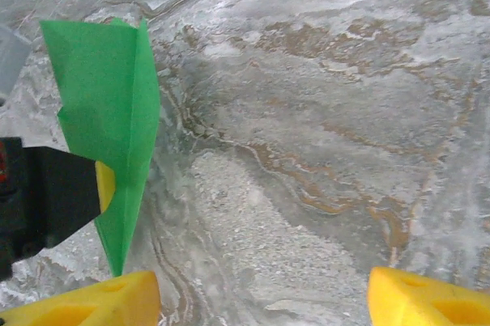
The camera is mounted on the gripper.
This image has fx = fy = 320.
**how much do i slide the jaws over and up or down so they're lined up on the paper plane @ 109,108
Use mm. A rough figure will do. Count left and down as positive.**
111, -11

**Quick one: depth of the paper plane @ 109,108? Use mm. A rough figure will do.**
231

